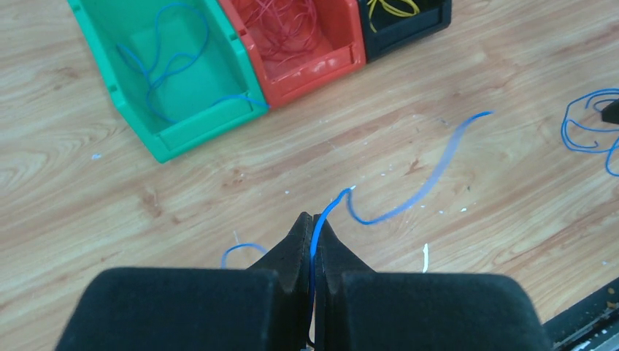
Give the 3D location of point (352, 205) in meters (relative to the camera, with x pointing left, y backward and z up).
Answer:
(-0.039, -0.337, -0.028)

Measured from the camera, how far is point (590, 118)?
38.6cm

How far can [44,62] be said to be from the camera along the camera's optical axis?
350 mm

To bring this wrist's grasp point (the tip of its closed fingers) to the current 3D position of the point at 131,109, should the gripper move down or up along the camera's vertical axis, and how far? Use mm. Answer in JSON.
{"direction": "up", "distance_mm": 78}

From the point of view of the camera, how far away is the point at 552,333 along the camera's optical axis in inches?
12.67

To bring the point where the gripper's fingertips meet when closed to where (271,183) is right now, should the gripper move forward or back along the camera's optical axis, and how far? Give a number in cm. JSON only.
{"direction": "forward", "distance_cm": 18.7}

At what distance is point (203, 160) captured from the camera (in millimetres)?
336

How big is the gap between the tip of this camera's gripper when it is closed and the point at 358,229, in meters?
0.191

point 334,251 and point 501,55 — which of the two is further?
point 501,55

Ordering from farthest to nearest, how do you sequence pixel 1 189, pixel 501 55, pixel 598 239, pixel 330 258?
1. pixel 501 55
2. pixel 598 239
3. pixel 1 189
4. pixel 330 258

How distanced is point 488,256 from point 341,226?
0.162 meters

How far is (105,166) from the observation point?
32.7 cm

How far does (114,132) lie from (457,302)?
15.22 inches

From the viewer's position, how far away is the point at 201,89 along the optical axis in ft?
1.163

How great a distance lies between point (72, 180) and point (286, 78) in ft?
0.798

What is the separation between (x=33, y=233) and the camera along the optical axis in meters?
0.305

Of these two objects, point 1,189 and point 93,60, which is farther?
point 93,60

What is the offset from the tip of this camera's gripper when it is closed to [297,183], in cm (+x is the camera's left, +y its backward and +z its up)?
(1.8, -18.9, 1.4)

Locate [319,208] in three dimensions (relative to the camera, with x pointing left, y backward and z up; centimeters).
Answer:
(-0.4, -33.3, -3.2)

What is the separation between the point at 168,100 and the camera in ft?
1.142

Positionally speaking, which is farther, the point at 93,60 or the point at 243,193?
the point at 93,60

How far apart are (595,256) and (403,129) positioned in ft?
0.828

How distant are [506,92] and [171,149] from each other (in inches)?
15.48

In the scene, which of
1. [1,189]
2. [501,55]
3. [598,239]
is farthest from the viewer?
[501,55]

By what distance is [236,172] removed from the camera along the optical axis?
33.6 cm

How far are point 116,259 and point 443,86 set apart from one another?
1.334 feet

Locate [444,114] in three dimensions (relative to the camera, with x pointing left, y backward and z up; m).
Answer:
(-0.153, -0.372, 0.076)
